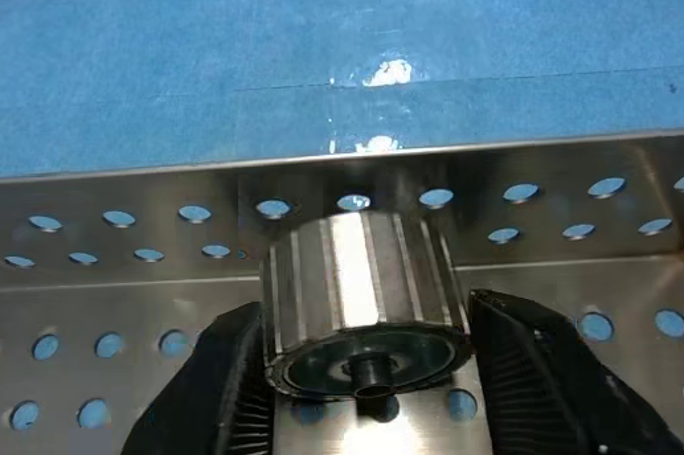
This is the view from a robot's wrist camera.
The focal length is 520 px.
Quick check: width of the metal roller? 3.5 centimetres
